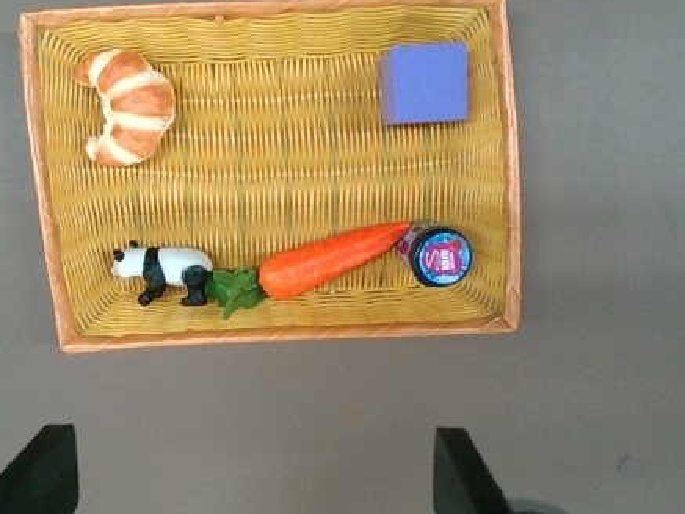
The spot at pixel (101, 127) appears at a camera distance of 0.533 m.
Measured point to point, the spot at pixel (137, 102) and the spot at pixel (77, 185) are 0.097 m apart.
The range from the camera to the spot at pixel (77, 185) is 0.518 m.
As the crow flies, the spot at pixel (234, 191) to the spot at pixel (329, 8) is 0.180 m.
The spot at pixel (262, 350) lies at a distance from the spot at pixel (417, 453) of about 0.184 m.
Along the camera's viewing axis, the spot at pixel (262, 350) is 0.579 m out.
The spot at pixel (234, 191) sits 0.551 m from the camera.
